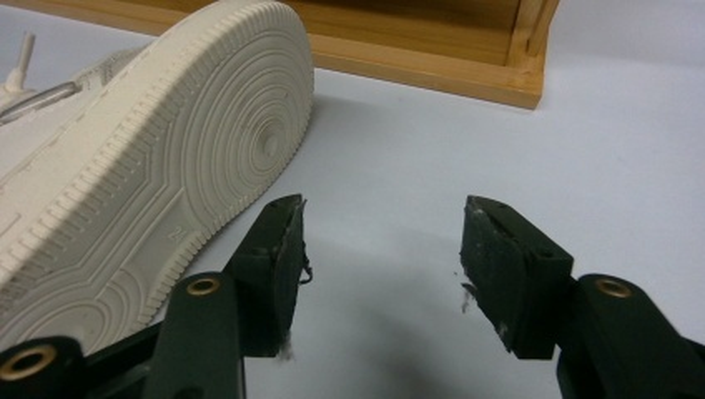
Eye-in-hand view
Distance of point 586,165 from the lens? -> around 0.167 m
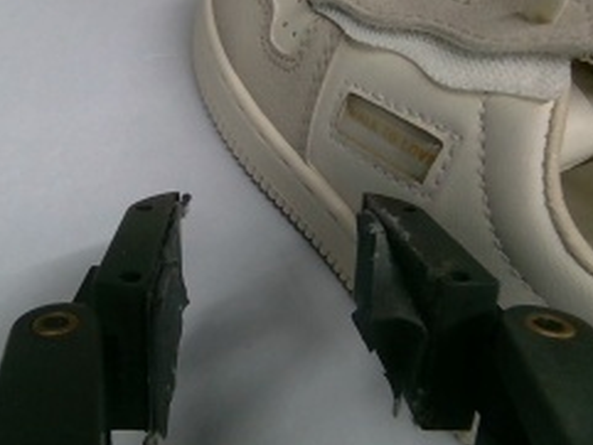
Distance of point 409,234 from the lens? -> around 0.085 m
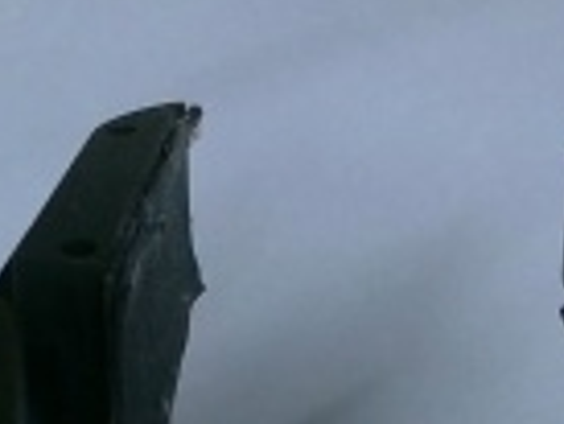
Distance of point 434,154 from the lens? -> around 0.172 m
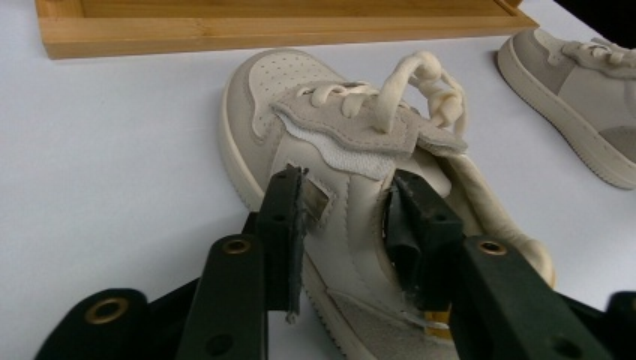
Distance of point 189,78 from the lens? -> around 0.185 m
